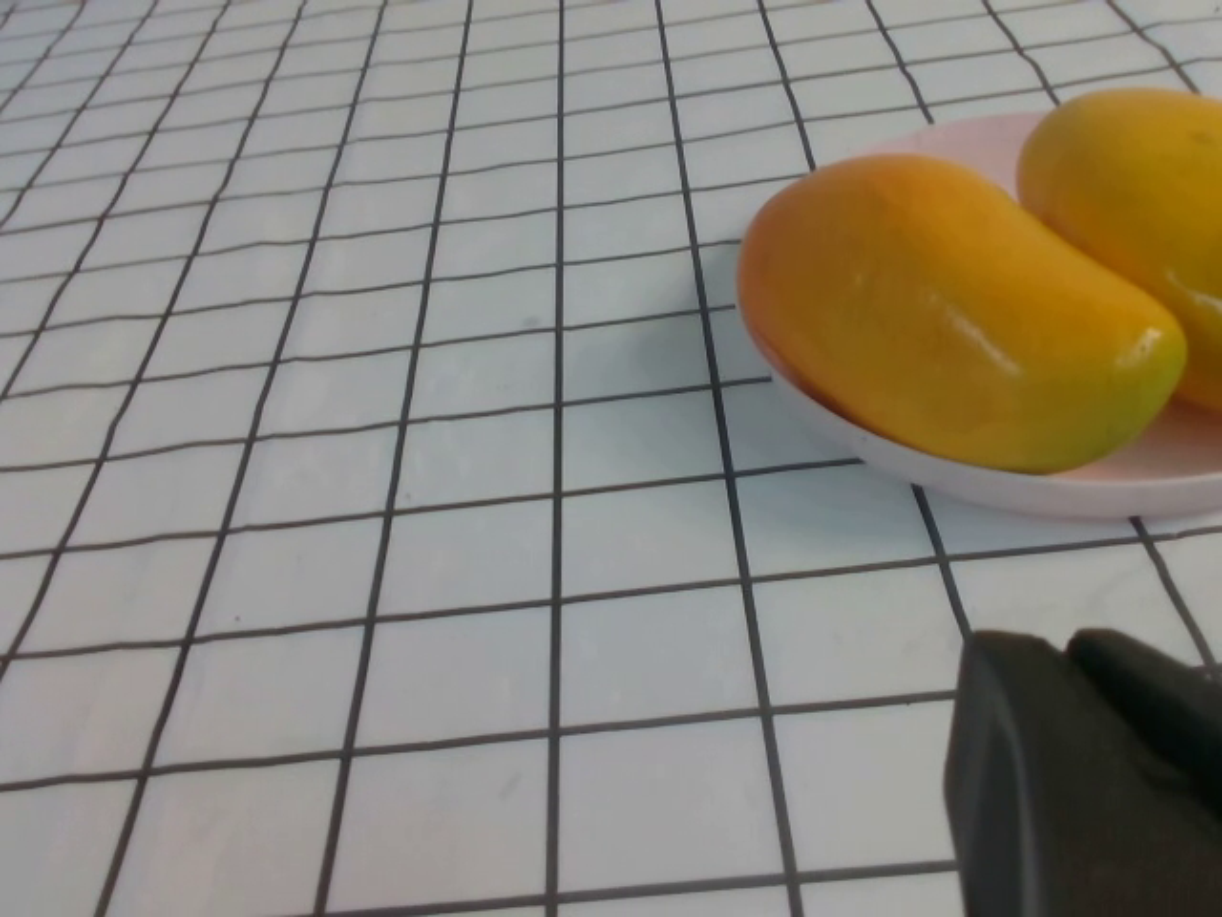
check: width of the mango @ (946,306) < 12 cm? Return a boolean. true
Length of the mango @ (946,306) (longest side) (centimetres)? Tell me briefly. 11.7 cm.
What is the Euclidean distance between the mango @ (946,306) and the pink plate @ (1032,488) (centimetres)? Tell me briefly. approx 4.9 cm
